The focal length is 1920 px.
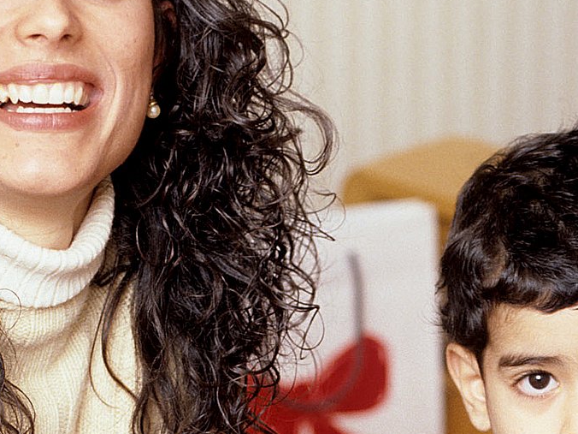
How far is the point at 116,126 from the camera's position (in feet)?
4.31

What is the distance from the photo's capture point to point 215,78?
4.77 feet

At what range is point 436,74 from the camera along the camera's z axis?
122 inches

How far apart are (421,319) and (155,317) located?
3.22ft

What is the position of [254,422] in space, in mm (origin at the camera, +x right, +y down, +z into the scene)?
(-27, 162, 1516)

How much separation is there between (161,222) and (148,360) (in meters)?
0.11

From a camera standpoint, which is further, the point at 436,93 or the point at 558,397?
the point at 436,93

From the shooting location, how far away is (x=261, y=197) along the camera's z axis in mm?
1529

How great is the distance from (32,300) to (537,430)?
360 millimetres

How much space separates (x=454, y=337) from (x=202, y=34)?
0.30m

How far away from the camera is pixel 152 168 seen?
1.47 metres

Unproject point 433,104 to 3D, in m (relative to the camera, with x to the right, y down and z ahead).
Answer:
(0.23, -0.18, 3.09)

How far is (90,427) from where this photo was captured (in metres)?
1.42

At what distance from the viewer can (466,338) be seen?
131cm

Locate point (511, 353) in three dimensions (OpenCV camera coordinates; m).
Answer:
(0.15, 0.09, 1.25)

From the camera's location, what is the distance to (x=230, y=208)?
149 centimetres

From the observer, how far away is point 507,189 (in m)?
1.32

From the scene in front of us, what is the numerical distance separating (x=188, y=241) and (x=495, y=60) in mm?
1747

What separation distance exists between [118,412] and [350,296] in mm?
925
